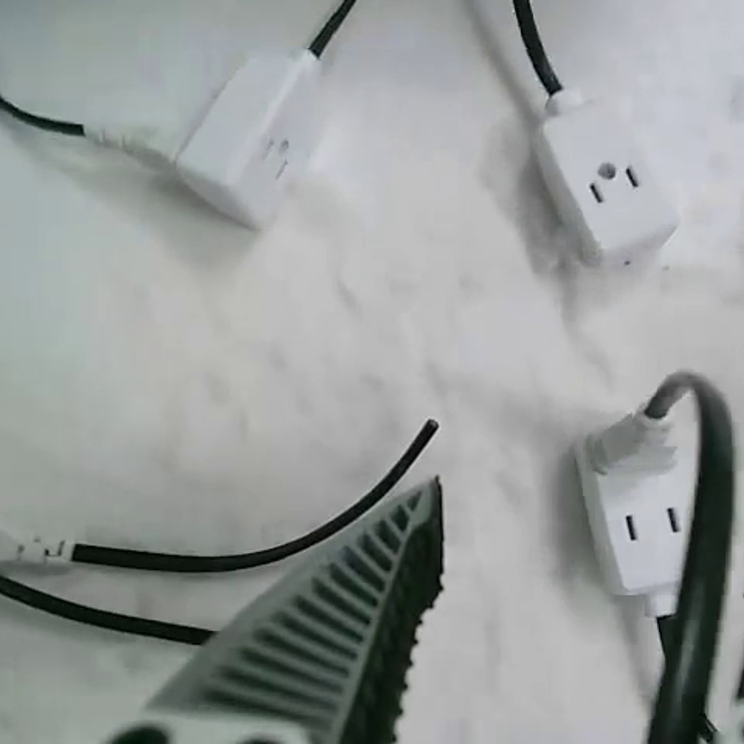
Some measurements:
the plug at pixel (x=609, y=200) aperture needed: 2.9 cm
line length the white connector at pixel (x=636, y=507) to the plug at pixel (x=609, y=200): 9.2 cm
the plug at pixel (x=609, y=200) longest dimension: 5.6 cm
